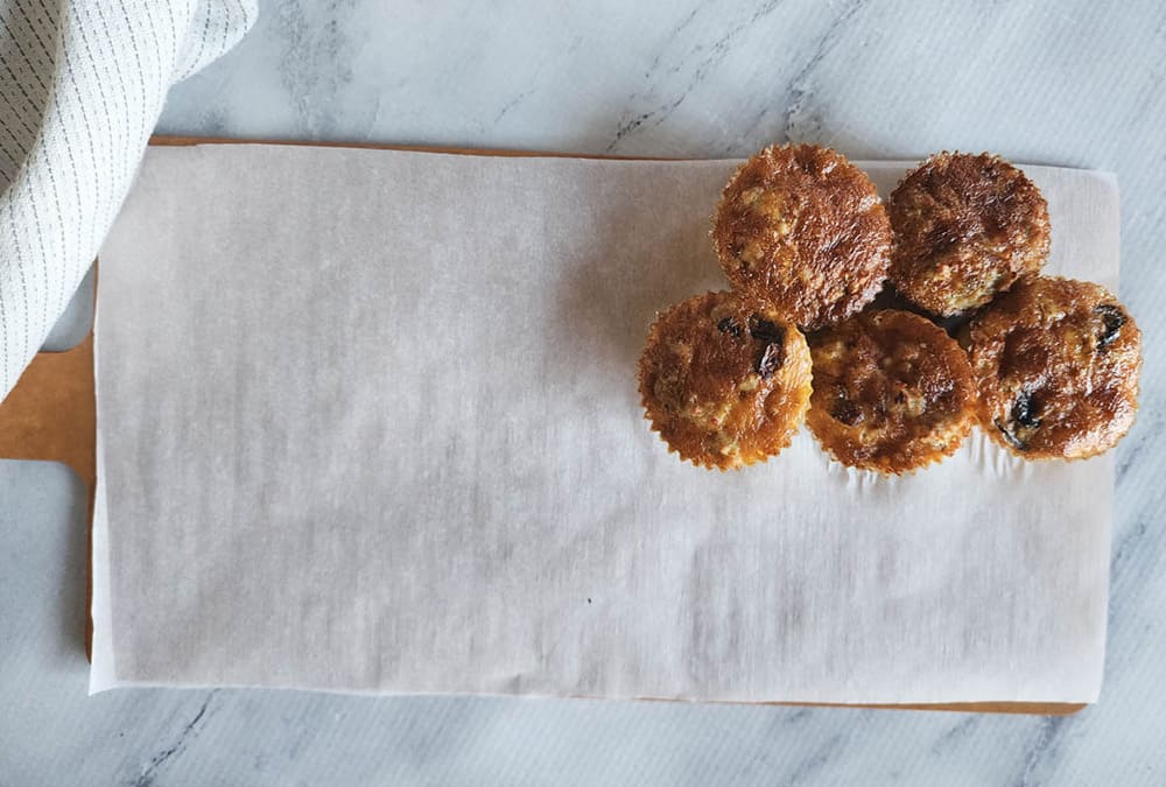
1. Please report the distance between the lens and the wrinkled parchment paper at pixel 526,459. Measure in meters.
approximately 0.517 meters
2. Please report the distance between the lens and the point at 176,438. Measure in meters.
approximately 0.516 meters
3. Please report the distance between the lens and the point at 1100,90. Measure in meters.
approximately 0.528 meters
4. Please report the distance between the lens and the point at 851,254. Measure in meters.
approximately 0.466 meters
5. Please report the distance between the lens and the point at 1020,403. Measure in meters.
approximately 0.473 meters
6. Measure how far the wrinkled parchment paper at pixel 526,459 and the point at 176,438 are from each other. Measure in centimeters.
approximately 13.9 centimeters
